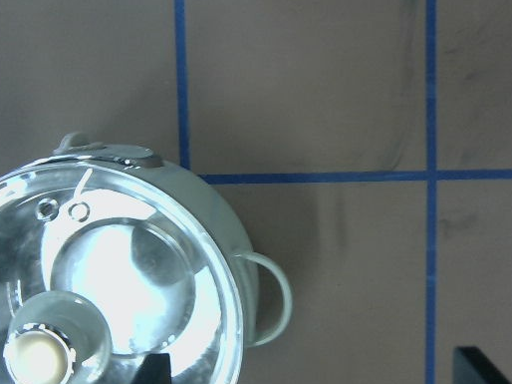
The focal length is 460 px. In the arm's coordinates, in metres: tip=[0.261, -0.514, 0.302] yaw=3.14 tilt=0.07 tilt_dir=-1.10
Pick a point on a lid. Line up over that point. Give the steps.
Lid: pixel (76, 233)
Going straight down, the gripper lands at: (296, 236)
Offset right in the picture ≈ -0.191 m
Offset up in the picture ≈ 0.015 m
Picture right, in the arm's axes = (cos(yaw), sin(yaw)) = (cos(3.14), sin(3.14)) = (-1.000, 0.002)
Picture up, in the arm's axes = (-sin(yaw), cos(yaw)) = (-0.002, -1.000)
Move = offset right × picture right + offset up × picture up = -0.191 × (-1.000, 0.002) + 0.015 × (-0.002, -1.000) = (0.191, -0.015) m
Goal = tip + move = (0.261, -0.514) + (0.191, -0.015) = (0.452, -0.529) m
Length of the move = √(0.191² + (-0.015)²) = 0.192 m
Already lined up (within 0.02 m)? 0.192 ≥ 0.02, so no
